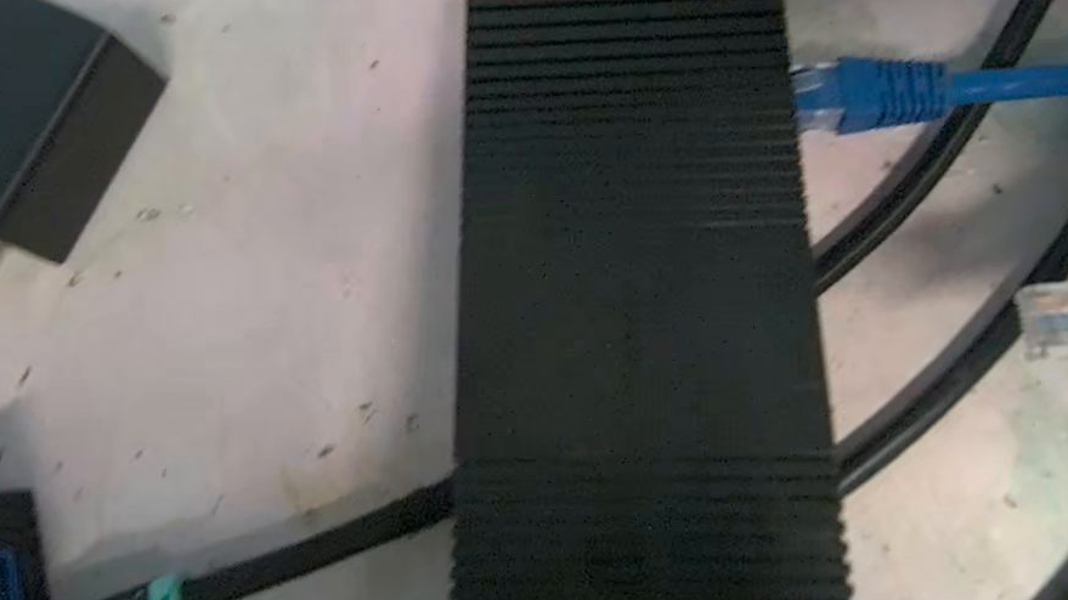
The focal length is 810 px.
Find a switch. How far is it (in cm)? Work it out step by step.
Location: (645, 406)
Opposite edges: (454, 405), (829, 409)
Size in the image = sqrt((829 - 454)**2 + (409 - 405)**2) = 375 px
Real size ~ 6.6 cm
Depth = focal length * real size / size in the image = 810 * 6.6 / 375 = 14.3 cm
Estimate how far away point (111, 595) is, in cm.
17.3
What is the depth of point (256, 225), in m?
0.19
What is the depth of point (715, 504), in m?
0.14
